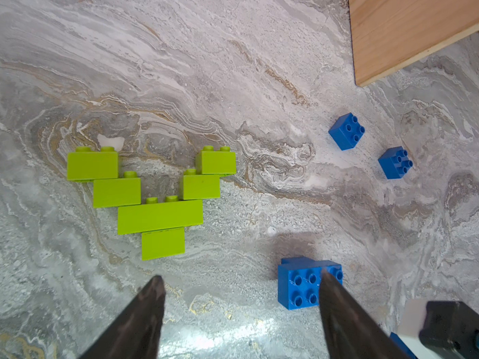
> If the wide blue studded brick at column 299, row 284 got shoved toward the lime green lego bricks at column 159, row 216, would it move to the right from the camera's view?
no
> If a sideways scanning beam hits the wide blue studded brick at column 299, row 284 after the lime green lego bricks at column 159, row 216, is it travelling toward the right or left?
right
